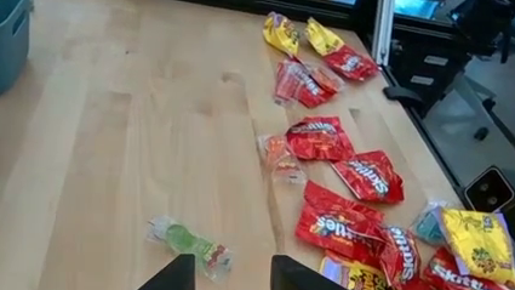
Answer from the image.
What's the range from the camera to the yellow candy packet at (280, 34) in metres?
Approx. 0.582 metres
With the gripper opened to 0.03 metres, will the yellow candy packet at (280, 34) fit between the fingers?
No
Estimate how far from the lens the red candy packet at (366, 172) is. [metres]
Approx. 0.414 metres
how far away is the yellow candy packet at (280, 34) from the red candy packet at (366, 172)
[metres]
Approx. 0.282 metres
